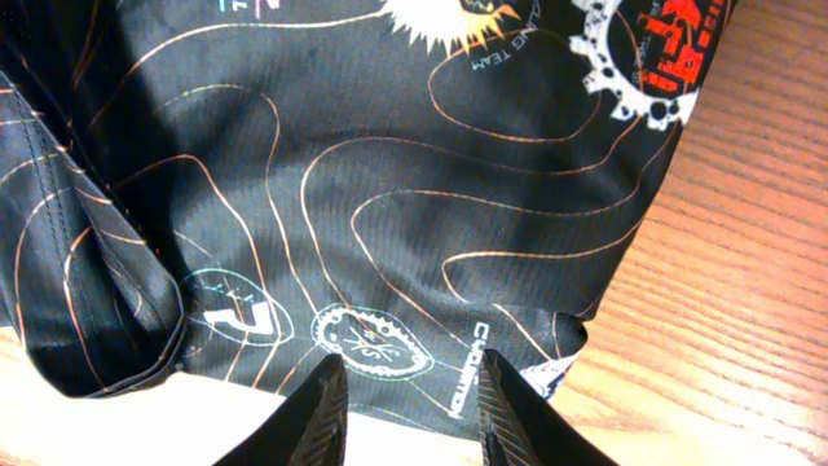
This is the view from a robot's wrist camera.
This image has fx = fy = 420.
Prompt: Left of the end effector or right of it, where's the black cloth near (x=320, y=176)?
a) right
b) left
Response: b

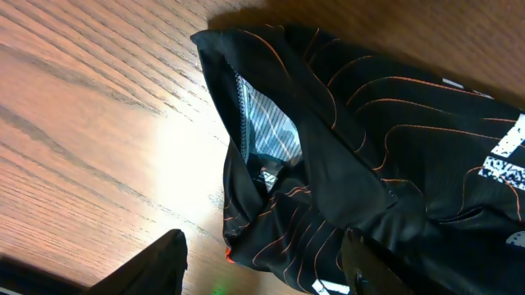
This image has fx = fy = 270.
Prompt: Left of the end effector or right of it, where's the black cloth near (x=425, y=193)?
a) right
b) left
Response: a

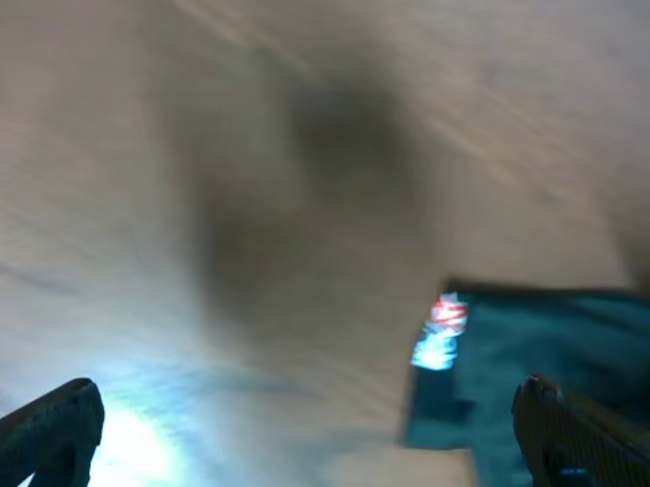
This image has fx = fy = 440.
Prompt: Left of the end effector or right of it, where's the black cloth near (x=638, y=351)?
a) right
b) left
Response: a

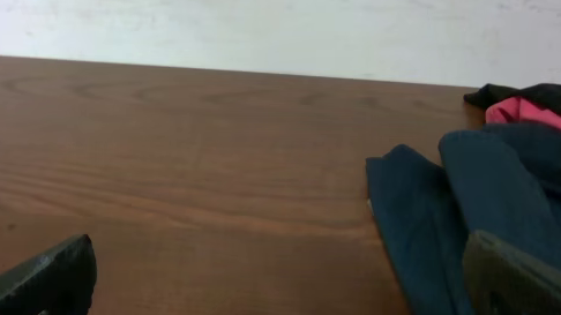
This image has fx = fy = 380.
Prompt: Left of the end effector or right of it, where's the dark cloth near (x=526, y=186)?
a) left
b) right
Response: b

